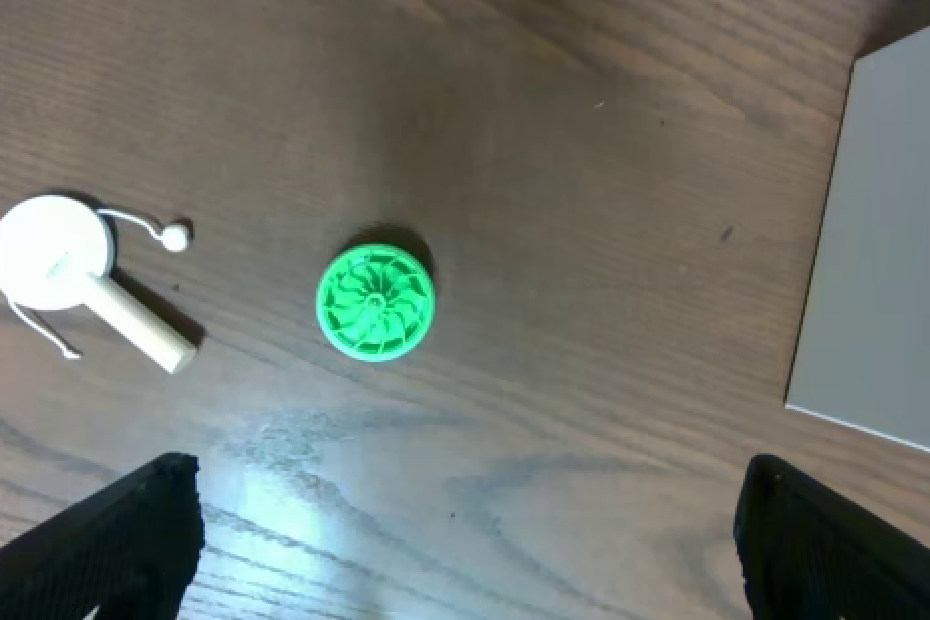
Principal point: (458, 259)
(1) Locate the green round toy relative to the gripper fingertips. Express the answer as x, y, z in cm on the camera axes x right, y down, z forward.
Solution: (-3.5, -1.7, 19.2)
